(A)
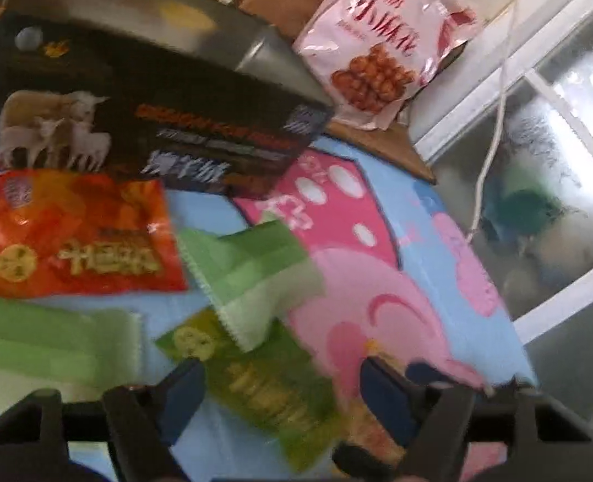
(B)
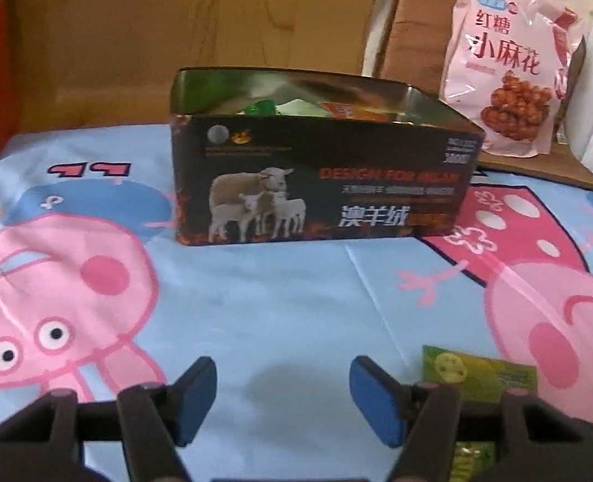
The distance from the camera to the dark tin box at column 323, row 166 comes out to 23.7 centimeters.
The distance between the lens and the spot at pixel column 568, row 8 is 39.1 centimeters.
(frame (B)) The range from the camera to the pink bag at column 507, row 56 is 39.0 centimeters.
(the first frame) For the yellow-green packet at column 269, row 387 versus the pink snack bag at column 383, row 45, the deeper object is the pink snack bag.
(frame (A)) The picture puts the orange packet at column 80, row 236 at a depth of 16.5 centimeters.
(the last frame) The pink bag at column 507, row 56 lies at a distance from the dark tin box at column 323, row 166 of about 32.0 centimeters.
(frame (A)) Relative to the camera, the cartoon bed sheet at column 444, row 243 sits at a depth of 45.7 centimeters.
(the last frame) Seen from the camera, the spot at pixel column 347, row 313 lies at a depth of 22.0 centimeters.
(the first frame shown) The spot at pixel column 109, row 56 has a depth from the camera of 14.7 centimeters.
